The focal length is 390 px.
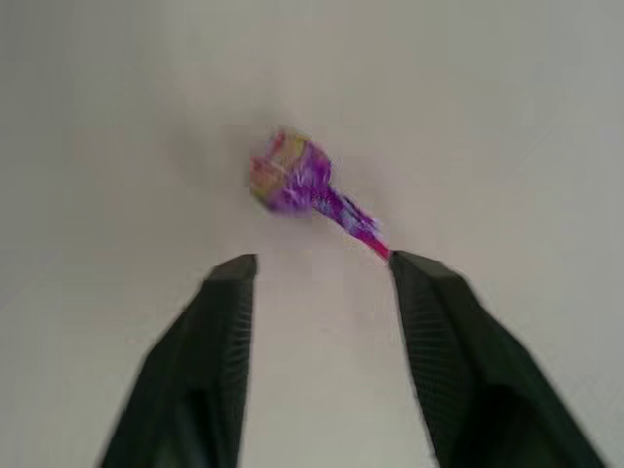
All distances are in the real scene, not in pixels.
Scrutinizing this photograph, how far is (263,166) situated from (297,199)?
1.6 cm

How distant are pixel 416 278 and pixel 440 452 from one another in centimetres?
3.3

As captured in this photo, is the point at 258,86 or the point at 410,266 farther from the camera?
the point at 258,86

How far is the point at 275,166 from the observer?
119 mm

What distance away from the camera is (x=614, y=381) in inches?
5.46

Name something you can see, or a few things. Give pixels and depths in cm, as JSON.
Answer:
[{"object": "purple lollipop", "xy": [292, 183], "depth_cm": 11.7}]

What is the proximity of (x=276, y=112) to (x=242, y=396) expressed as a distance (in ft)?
0.317

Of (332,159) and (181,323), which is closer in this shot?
(181,323)

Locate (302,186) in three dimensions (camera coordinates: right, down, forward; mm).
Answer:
(-1, -14, 118)

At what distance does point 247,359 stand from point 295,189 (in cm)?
5.6

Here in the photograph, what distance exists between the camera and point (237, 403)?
0.233 ft

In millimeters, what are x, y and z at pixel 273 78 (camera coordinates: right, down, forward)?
(-12, -55, 138)

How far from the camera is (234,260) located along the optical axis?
9.0 centimetres

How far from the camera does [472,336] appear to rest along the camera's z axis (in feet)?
0.207

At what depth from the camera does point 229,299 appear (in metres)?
0.072

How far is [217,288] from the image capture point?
75 millimetres

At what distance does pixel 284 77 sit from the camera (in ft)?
0.453
